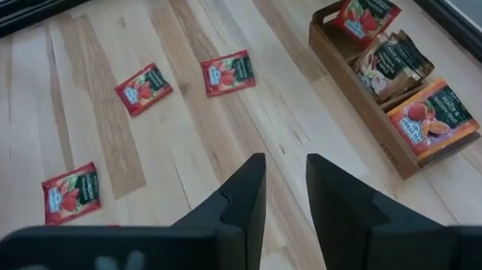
Query: With x counting up from the image's left edge, would assigning the red square strawberry tea sachet @ (144,88)'s x to the orange packet @ (432,119) by mistake give an x that is too large or too small?
Result: too small
Query: From which side should air be blown at the orange packet @ (432,119) to move it toward the photo's middle, left or right?
Result: right
Query: For a narrow frame that holds only half the photo, left or right, which half should go in so the red square strawberry tea sachet @ (144,88) is excluded?
Result: right
